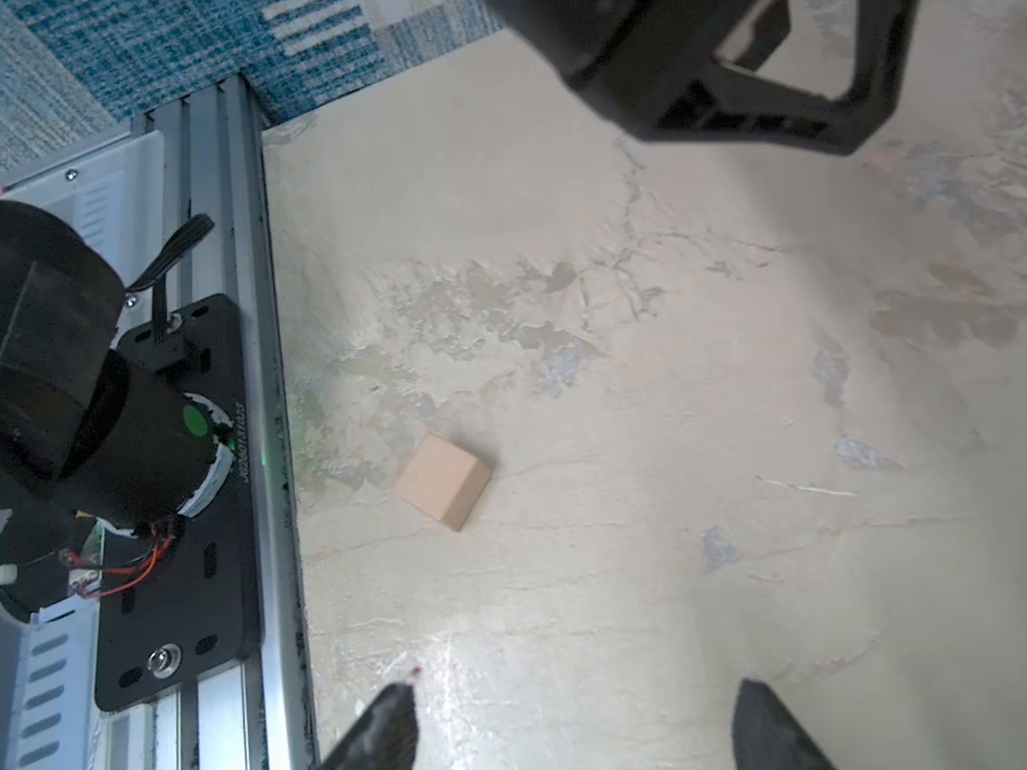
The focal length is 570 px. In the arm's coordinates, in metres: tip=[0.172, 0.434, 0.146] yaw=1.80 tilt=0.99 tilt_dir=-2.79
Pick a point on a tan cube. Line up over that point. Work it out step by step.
Tan cube: pixel (442, 479)
Where the gripper would land: (633, 730)
Error right in the image ~ -0.076 m
Error up in the image ~ 0.090 m
Image right, in the arm's axes = (cos(yaw), sin(yaw)) = (cos(1.80), sin(1.80)) = (-0.227, 0.974)
Image up, in the arm's axes = (-sin(yaw), cos(yaw)) = (-0.974, -0.227)
Move = error right * image right + error up * image up = -0.076 * (-0.227, 0.974) + 0.090 * (-0.974, -0.227) = (-0.070, -0.094) m
Target = tip + move = (0.172, 0.434) + (-0.070, -0.094) = (0.102, 0.340) m
Distance to move = sqrt((-0.070)**2 + (-0.094)**2) = 0.117 m
Lined up before moving (within 0.02 m)? 0.117 >= 0.02, so no
